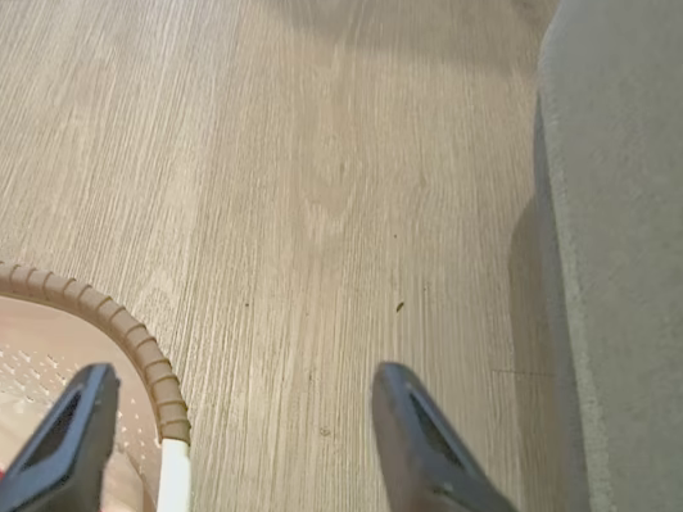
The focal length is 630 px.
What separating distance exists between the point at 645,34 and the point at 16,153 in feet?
1.265

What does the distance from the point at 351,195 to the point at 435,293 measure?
87 mm

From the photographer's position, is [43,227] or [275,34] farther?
[275,34]

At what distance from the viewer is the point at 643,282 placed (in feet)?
0.724

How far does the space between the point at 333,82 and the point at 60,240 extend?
0.231 metres

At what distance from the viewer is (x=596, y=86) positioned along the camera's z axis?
0.884 ft

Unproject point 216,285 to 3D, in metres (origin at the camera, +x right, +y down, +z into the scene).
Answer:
(-0.078, 0.018, 0.385)

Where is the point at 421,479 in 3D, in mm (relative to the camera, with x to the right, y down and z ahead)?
(10, 28, 82)

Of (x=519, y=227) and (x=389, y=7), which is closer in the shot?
(x=519, y=227)

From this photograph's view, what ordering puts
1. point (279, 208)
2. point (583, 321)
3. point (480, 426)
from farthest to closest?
point (279, 208), point (480, 426), point (583, 321)

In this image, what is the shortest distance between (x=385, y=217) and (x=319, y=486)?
0.176 metres

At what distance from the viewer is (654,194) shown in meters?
0.222

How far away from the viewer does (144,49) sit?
487 mm

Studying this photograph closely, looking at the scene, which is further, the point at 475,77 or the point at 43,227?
the point at 475,77

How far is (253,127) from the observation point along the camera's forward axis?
1.486 feet

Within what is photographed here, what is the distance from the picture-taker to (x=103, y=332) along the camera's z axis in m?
0.218

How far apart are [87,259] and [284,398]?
15.5 centimetres

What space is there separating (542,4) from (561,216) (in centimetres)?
32.7

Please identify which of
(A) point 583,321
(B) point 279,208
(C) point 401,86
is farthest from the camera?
(C) point 401,86

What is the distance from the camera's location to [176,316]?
0.372m

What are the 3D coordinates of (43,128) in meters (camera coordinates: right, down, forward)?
(-0.219, -0.095, 0.439)

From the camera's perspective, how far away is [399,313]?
38.7cm

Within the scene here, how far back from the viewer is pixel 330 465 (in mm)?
338
